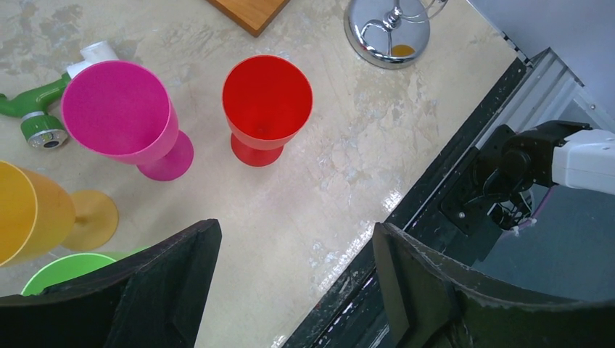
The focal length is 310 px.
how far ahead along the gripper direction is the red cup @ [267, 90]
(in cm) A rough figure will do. 21 cm or so.
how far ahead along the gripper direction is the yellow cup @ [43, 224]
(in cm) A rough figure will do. 5 cm or so.
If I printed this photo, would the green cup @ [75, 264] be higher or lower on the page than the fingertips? The green cup @ [75, 264] is lower in the photo.
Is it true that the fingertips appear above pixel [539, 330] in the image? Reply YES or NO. YES.
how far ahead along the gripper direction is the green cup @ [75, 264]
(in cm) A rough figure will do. 3 cm or so.
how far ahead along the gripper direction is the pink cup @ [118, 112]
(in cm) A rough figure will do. 17 cm or so.
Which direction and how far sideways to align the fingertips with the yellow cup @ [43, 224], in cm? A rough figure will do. 20 cm to the left, approximately.
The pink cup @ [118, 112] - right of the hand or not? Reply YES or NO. NO
